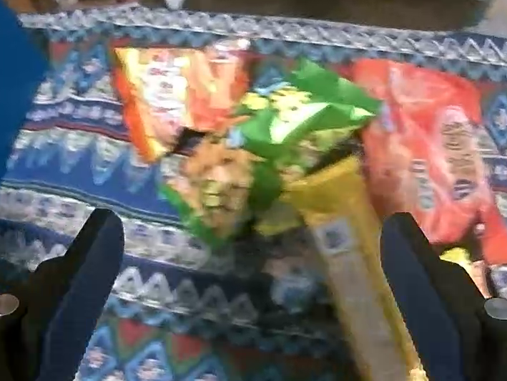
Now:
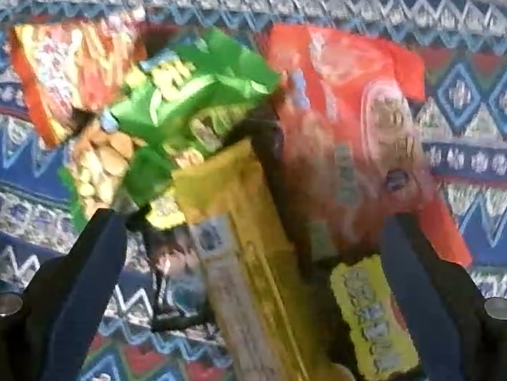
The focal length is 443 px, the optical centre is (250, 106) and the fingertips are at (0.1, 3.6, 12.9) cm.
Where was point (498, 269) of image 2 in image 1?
out of view
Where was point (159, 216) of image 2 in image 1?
[268, 225]
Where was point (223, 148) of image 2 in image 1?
[326, 164]
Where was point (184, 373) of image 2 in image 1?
[285, 366]
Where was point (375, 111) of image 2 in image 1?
[444, 133]
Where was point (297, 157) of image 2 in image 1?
[383, 171]
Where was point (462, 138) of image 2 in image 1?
[506, 155]
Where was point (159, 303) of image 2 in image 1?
[267, 303]
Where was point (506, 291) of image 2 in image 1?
out of view
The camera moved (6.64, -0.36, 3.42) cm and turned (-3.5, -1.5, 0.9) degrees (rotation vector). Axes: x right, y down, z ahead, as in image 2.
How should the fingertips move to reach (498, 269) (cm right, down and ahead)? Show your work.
Match in image 1: out of view, so can't triangulate
Depth by eye: about 21.2 cm
Right of the camera: about 14.2 cm
Down from the camera: about 9.4 cm
From the fingertips = (right, down, depth) - fingertips = (14.2, 9.4, 21.2) - (0.1, 3.6, 12.9) = (14.1, 5.8, 8.3) cm
Would the fingertips close on that exact spot? no
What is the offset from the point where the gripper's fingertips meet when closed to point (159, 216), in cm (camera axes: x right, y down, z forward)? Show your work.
Match in image 1: (268, 225)
Lens distortion: small
Without the rotation = (268, 225) rotated by (3.5, 1.5, -0.9) degrees = (281, 196)
Parallax in x = 281 - 159 = 122 px
Pixels from centre = 281 - 250 = 31 px
Depth = (focal length * move right - pixels from centre * move ahead) / parallax = (443 * 6.64 - 31 * 3.42) / 122 = (2941.52 - 106.02) / 122 = 2835.5 / 122 = 23.2 cm
Right of the camera: about -4.9 cm
Down from the camera: about 6.0 cm
From the fingertips = (right, down, depth) - fingertips = (-4.9, 6.0, 23.2) - (0.1, 3.6, 12.9) = (-5.0, 2.4, 10.3) cm
Would the fingertips close on that exact spot? no
